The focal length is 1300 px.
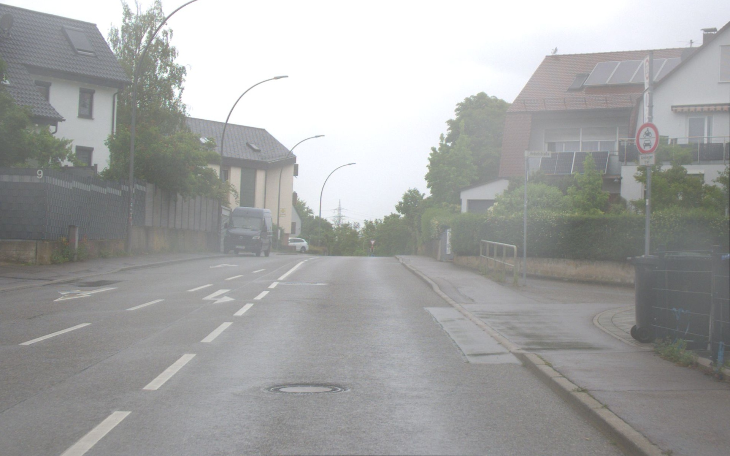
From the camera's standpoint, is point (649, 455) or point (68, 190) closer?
point (649, 455)

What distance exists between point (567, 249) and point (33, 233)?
51.7ft

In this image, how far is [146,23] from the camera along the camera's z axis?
253 feet

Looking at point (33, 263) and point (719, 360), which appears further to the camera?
point (33, 263)

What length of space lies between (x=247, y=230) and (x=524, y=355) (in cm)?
5508

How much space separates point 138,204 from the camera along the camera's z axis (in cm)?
4873

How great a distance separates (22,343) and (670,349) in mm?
7637

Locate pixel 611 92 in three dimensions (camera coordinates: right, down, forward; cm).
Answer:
(1196, -625, 6245)

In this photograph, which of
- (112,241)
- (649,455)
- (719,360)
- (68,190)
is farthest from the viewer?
(112,241)

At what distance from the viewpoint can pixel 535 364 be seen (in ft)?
43.9

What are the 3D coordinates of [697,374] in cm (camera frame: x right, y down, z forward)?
(311, 139, 1207)

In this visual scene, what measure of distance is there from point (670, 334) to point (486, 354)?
2030 millimetres

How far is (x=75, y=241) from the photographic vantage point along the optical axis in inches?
1511

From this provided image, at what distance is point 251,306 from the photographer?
22193 mm

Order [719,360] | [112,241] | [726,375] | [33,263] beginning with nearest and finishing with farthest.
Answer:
[726,375]
[719,360]
[33,263]
[112,241]

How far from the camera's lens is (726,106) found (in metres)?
56.1

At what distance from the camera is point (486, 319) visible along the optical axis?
1980 centimetres

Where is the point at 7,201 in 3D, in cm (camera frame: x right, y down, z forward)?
(-1016, -62, 3724)

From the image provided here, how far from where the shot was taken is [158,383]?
11.9 m

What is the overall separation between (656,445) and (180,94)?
7084 cm

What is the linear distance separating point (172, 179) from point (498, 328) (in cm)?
3918

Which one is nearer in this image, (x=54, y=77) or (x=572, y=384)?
(x=572, y=384)

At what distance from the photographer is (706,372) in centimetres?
1223
